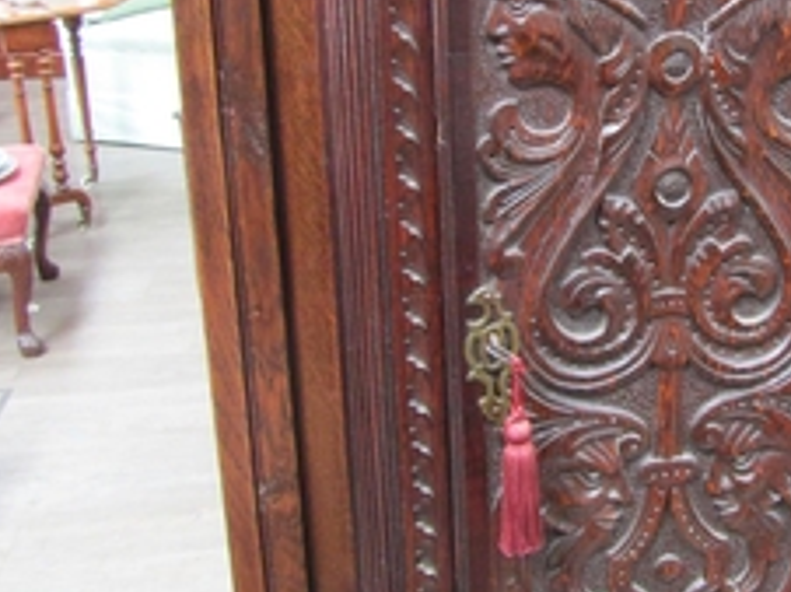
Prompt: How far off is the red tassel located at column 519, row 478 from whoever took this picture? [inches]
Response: 47.1 inches

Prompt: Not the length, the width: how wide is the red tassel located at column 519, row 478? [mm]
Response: 23 millimeters

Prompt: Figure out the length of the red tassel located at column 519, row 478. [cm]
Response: 14.3 centimeters

